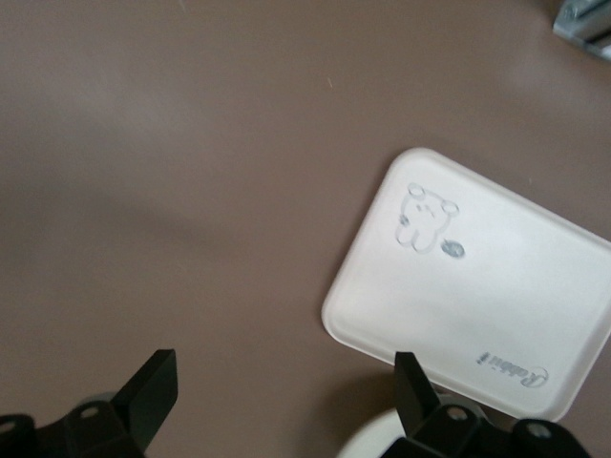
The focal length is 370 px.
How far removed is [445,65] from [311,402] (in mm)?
388

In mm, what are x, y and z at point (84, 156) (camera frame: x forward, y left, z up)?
(365, 223, 77)

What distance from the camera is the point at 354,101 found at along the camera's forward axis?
377 mm

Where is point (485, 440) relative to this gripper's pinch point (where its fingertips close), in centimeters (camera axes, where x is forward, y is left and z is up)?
(-6.5, -5.8, 0.6)

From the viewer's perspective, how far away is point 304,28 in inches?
14.38

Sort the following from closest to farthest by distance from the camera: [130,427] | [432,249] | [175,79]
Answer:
[130,427], [175,79], [432,249]

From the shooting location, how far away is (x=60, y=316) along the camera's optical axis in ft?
1.251

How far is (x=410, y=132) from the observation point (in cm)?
38.4

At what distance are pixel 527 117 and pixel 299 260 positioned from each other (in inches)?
11.25

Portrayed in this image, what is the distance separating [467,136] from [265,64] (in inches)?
8.70

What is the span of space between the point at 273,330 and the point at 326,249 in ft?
0.344

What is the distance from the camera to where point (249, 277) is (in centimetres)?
39.0

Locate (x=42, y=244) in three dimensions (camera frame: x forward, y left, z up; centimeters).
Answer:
(37.2, 27.0, -1.2)

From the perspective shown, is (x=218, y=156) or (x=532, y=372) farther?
(x=532, y=372)

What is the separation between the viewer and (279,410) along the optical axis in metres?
0.409

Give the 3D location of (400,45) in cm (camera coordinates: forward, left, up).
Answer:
(37.3, -9.3, 19.1)

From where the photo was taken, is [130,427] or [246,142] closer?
[130,427]

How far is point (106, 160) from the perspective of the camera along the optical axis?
14.45 inches

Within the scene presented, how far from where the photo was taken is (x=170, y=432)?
1.324ft

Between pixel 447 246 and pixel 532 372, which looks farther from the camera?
pixel 532 372

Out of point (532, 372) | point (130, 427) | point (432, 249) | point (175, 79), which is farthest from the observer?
point (532, 372)

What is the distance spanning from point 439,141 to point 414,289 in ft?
0.521

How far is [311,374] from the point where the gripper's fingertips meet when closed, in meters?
0.260

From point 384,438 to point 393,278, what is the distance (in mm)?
185

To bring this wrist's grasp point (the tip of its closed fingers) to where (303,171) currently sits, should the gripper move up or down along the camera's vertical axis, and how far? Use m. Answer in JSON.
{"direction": "up", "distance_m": 0.126}

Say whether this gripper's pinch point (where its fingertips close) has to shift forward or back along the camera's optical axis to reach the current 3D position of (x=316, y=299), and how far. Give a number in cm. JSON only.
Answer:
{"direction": "forward", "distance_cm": 23.3}

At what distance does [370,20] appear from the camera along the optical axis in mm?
369
